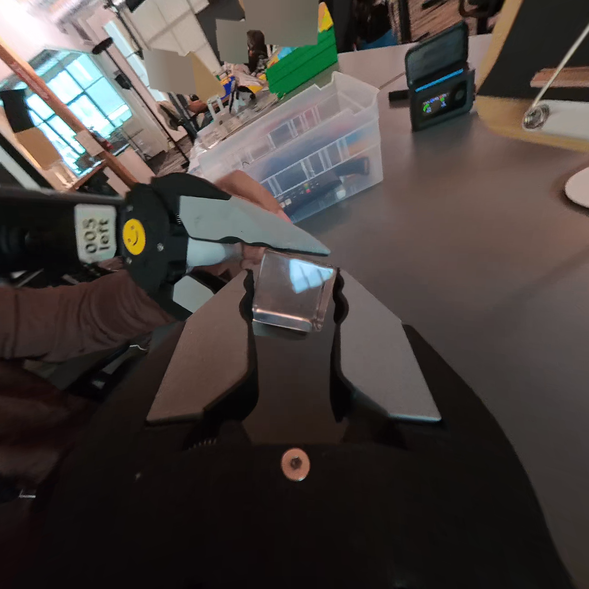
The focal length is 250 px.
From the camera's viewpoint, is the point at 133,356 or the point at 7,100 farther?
the point at 7,100

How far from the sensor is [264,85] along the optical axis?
42.82 inches

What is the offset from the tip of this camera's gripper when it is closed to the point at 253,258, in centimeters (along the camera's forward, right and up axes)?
(7.3, -3.7, 1.9)

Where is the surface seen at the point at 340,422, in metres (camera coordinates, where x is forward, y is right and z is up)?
(0.175, 0.032, -0.091)

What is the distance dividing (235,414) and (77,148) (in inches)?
250.07

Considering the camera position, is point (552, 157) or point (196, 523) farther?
point (552, 157)

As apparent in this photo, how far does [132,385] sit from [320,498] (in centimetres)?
5.7

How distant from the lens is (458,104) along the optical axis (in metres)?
0.338

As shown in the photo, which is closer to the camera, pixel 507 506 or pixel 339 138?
pixel 507 506

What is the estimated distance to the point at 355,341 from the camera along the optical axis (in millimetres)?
85

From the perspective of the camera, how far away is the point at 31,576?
40mm

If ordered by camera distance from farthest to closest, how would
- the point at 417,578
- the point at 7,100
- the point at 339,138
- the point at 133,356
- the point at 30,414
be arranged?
the point at 7,100
the point at 133,356
the point at 30,414
the point at 339,138
the point at 417,578

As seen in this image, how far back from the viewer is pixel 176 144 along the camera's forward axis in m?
4.553

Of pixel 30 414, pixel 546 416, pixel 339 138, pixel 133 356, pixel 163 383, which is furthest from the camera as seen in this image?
pixel 133 356

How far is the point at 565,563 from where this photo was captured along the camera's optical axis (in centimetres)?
10.5

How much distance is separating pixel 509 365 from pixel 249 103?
5.121 ft

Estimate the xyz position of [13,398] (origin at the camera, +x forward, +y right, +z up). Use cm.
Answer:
(31.0, -35.4, -13.1)

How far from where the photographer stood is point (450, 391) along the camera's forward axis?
69 millimetres

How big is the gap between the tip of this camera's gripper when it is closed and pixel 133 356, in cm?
52.7

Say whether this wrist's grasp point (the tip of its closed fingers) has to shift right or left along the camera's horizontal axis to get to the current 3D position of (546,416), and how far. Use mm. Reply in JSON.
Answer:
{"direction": "right", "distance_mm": 137}

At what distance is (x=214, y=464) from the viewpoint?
4.9cm

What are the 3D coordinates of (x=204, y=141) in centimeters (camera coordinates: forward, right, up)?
(117.2, -42.7, 72.7)

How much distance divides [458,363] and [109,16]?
772.7 cm

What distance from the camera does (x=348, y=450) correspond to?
0.052 m

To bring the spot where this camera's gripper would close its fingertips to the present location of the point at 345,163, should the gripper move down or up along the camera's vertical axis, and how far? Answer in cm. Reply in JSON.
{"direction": "up", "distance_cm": 15.1}

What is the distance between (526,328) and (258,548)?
201 millimetres
